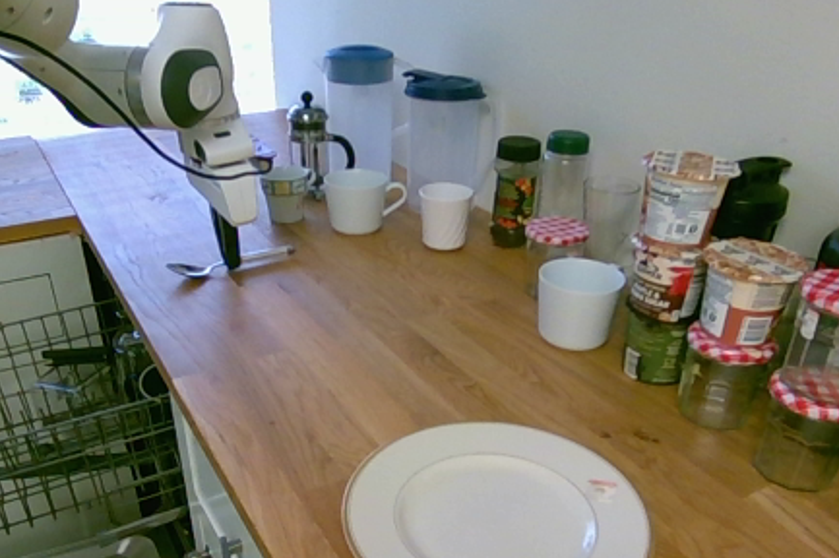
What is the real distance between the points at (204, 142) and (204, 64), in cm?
10.3
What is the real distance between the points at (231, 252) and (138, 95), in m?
0.28
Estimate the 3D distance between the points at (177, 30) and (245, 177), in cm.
17.9
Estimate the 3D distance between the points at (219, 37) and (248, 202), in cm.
19.4
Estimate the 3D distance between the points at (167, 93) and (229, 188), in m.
0.14
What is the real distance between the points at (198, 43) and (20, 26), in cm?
27.8
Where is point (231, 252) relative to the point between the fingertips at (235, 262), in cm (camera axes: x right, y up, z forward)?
-0.1, 1.0, -2.4
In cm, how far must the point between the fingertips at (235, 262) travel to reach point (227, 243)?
4.4
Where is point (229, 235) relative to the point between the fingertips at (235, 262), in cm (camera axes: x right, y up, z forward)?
0.0, 3.1, -4.5
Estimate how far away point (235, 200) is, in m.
0.94
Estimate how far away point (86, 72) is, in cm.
84.2
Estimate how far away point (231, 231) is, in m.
1.05
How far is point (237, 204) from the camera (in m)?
0.94
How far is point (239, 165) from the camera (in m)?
0.94
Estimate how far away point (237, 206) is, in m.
0.95
